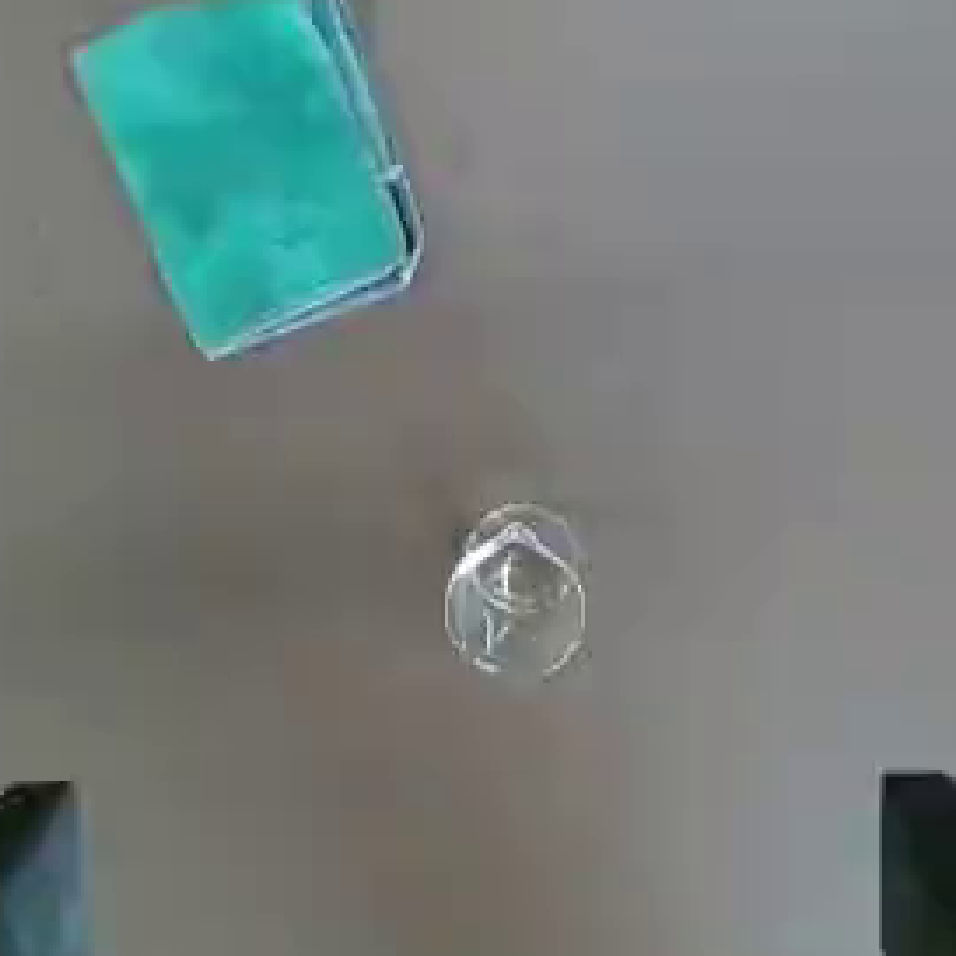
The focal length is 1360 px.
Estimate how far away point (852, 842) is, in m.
0.654
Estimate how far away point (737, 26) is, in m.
0.596
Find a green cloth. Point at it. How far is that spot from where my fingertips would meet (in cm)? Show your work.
Where the fingertips would meet: pixel (494, 786), depth ≈ 15.6 cm
Green cloth: pixel (232, 110), depth ≈ 58.4 cm
Forward = object depth - fingertip depth = 58.4 - 15.6 = 42.8 cm
Right of the fingertips ≈ -13.6 cm
Down from the fingertips ≈ -14.1 cm
Total distance = √(forward² + right² + down²) = √(42.8² + (-13.6)² + (-14.1)²) = 47.1 cm
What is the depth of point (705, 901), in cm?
66.0
